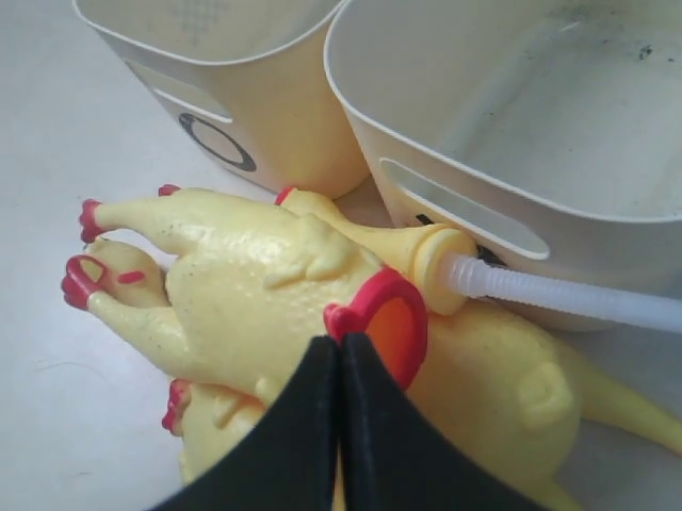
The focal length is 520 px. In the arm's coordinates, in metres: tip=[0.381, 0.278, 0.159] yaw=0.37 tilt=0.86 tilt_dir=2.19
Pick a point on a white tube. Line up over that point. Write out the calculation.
White tube: pixel (472, 279)
Spot straight below the gripper: (422, 445)
Error right in the picture: about 0.034 m
Error up in the picture: about 0.057 m
Picture right, in the arm's axes = (cos(yaw), sin(yaw)) = (cos(0.37), sin(0.37)) = (0.932, 0.362)
Picture up, in the arm's axes = (-sin(yaw), cos(yaw)) = (-0.362, 0.932)
Move = error right * picture right + error up * picture up = 0.034 * (0.932, 0.362) + 0.057 * (-0.362, 0.932) = (0.011, 0.065) m
Target = tip + move = (0.381, 0.278) + (0.011, 0.065) = (0.392, 0.343) m
Distance to move = sqrt(0.011^2 + 0.065^2) = 0.066 m
Lined up before the move (within 0.02 m)? 0.066 >= 0.02, so no
